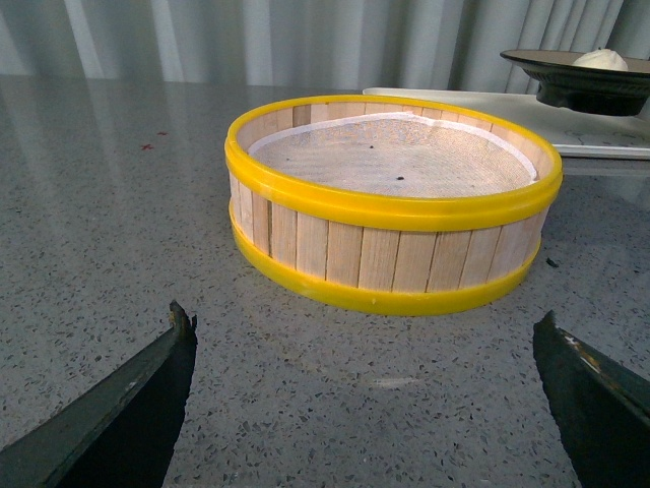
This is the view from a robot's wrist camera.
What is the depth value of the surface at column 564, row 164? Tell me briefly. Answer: Around 44.1 cm.
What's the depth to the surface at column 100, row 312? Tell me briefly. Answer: It's about 20.8 cm away.
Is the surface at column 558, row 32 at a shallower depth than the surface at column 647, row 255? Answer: No
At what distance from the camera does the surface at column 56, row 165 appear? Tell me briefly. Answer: Somewhere near 36.8 cm.
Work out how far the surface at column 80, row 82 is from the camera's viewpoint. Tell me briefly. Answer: Depth: 67.7 cm.
